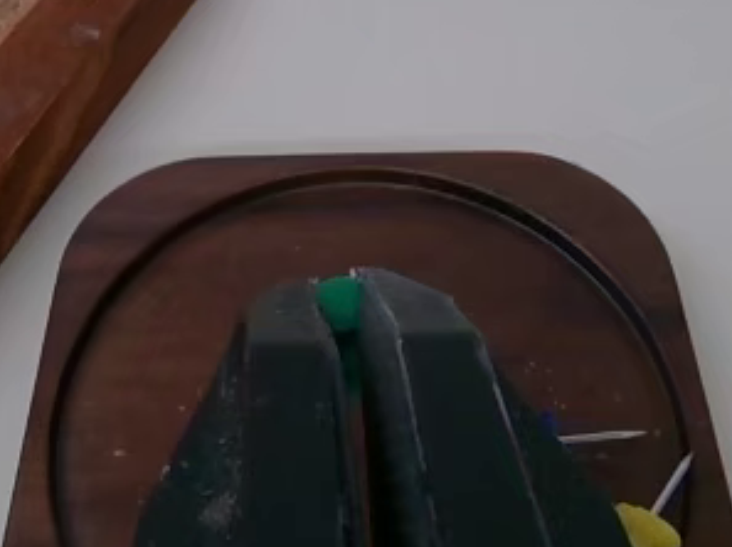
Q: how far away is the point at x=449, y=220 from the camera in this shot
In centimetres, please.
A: 14.5 centimetres.
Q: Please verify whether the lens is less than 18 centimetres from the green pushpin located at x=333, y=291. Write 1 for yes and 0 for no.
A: 1
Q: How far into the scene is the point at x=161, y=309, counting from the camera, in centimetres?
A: 13.6 centimetres.
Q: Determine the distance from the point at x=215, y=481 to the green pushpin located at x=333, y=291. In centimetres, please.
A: 2.9 centimetres.
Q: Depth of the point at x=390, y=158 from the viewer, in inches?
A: 5.9 inches.
